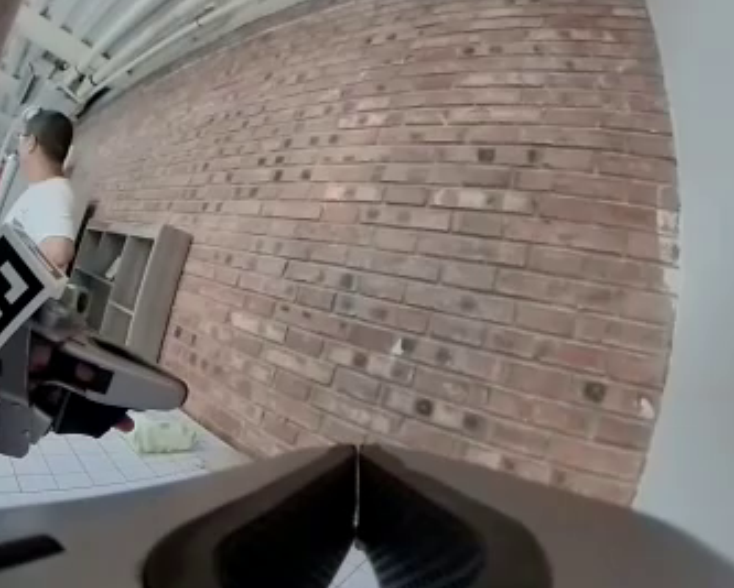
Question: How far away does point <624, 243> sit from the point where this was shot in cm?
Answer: The distance from the camera to point <624, 243> is 56.4 centimetres.

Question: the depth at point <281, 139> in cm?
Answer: In this image, the depth of point <281, 139> is roughly 105.4 centimetres.

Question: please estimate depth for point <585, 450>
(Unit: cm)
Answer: The estimated depth of point <585, 450> from the camera is 52.5 centimetres.

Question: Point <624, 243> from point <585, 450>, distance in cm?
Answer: Measured in 3D, the distance from point <624, 243> to point <585, 450> is 40.3 centimetres.

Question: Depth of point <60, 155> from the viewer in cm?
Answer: In camera coordinates, point <60, 155> has a depth of 90.0 centimetres.

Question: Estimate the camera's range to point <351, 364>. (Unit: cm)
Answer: From the lens, point <351, 364> is about 76.8 centimetres away.

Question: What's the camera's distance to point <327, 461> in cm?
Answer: In this image, the depth of point <327, 461> is roughly 9.6 centimetres.

